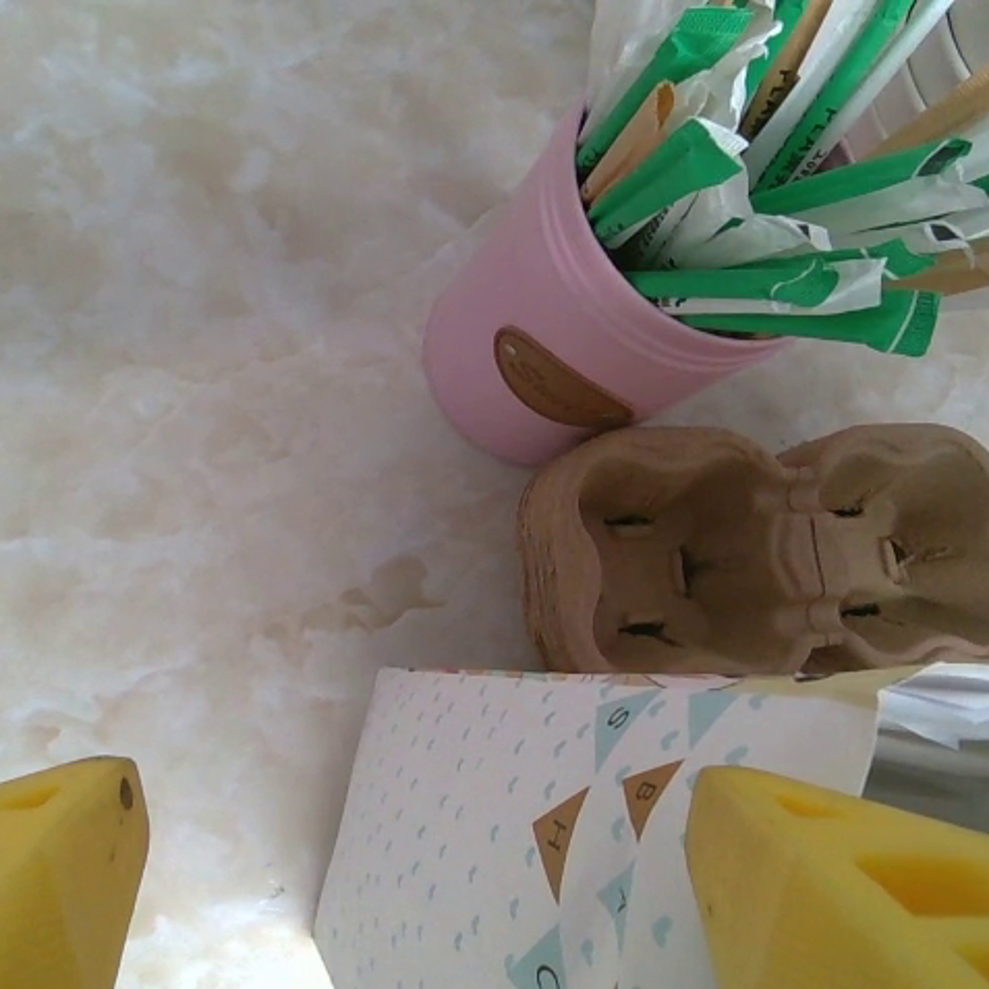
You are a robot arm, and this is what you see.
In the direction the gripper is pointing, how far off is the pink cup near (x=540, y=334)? 20.6 cm
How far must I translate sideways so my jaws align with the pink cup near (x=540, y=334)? 4.2 cm right
